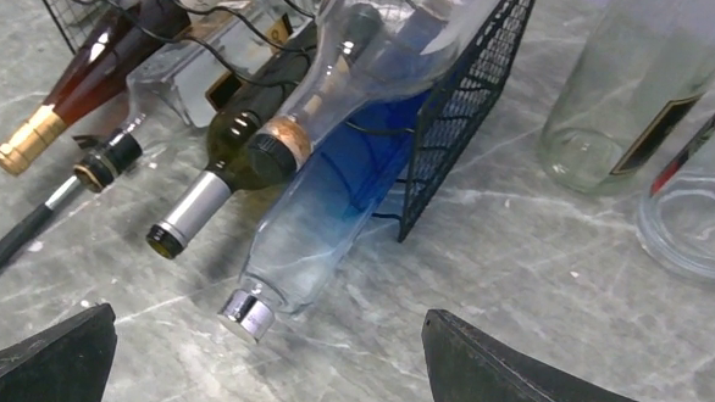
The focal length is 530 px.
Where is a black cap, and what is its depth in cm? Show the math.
Pixel: (271, 158)
Endpoints: (250, 138), (289, 178)
Size in pixels = sqrt((289 - 250)**2 + (178 - 138)**2) = 56 px
True size ~ 2.9 cm
Depth = focal length * true size / size in pixels = 530 * 2.9 / 56 = 27.4 cm
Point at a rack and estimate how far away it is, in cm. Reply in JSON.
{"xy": [70, 0], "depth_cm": 58.8}
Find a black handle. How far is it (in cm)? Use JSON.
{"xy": [27, 229], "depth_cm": 46.0}
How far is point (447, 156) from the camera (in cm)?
44.0
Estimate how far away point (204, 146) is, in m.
0.496
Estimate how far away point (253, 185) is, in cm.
41.8
